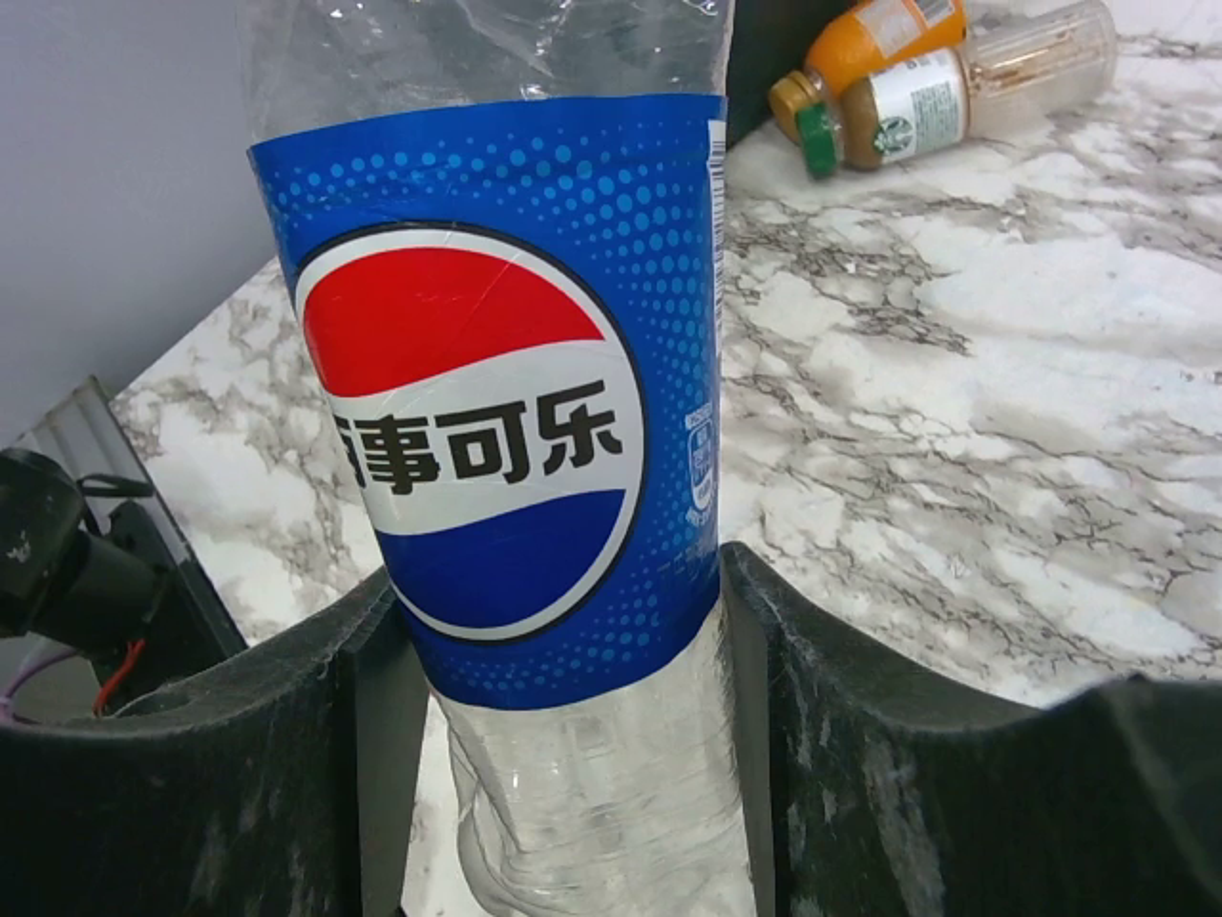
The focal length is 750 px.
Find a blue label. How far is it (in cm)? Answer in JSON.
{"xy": [503, 266], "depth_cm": 8.2}
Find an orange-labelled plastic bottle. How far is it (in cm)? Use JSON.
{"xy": [881, 33], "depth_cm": 45.3}
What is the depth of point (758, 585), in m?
0.12
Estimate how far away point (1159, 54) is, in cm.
44.0
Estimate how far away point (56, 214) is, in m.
0.58
